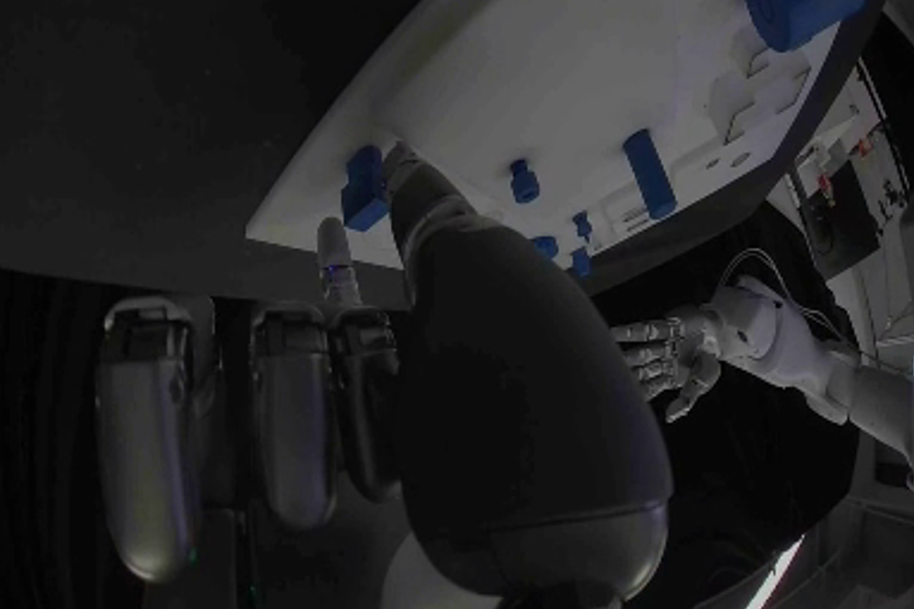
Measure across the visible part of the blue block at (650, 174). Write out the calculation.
Physical size ~ 3.8 cm
Edge pixels: (635, 135), (666, 215)
Size in pixels = sqrt((666 - 635)**2 + (215 - 135)**2) = 86 px
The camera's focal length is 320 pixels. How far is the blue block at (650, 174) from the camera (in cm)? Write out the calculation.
Distance from the camera = focal length * physical size / size in pixels = 320 * 3.8 / 86 = 14.1 cm
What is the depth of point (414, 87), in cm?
9.9
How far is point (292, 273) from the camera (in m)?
0.25
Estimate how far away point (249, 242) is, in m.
0.20
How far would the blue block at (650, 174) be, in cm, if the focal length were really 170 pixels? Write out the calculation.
Distance from the camera = focal length * physical size / size in pixels = 170 * 3.8 / 86 = 7.5 cm
